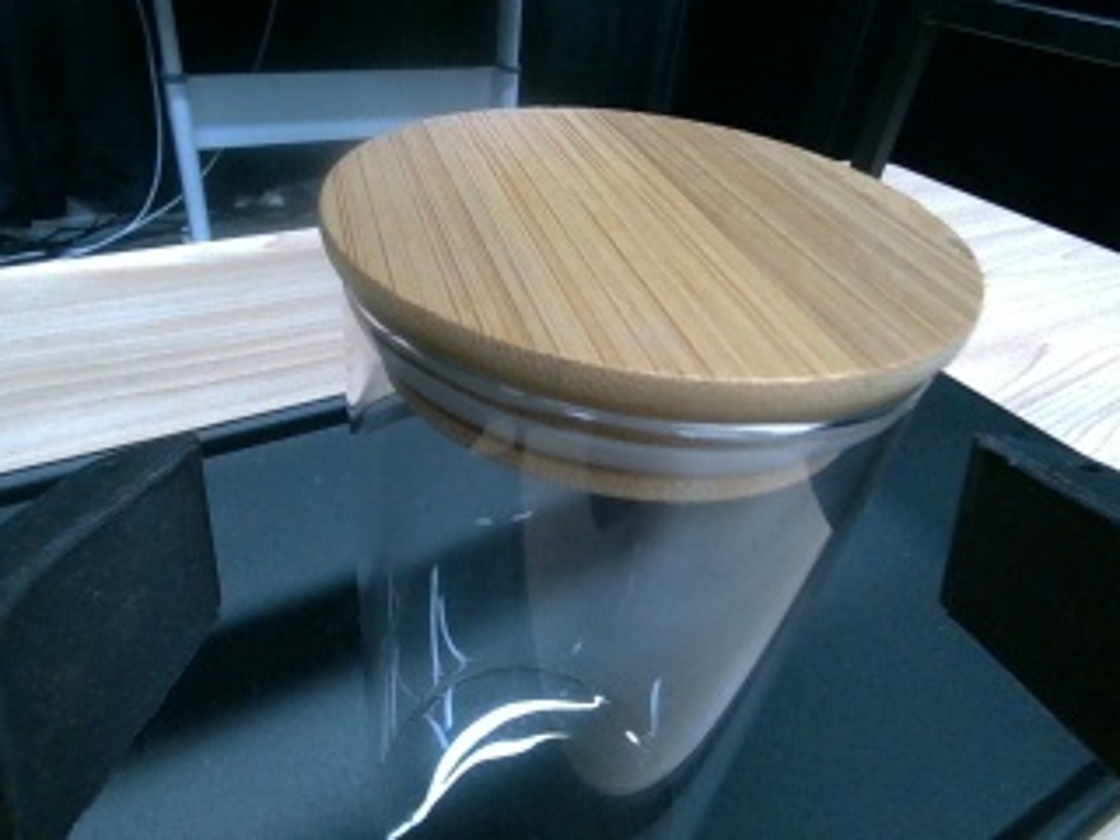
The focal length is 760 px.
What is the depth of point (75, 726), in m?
0.07
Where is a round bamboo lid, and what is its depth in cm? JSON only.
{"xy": [645, 264], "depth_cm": 7.0}
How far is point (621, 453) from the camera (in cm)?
6.3
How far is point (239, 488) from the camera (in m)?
0.22
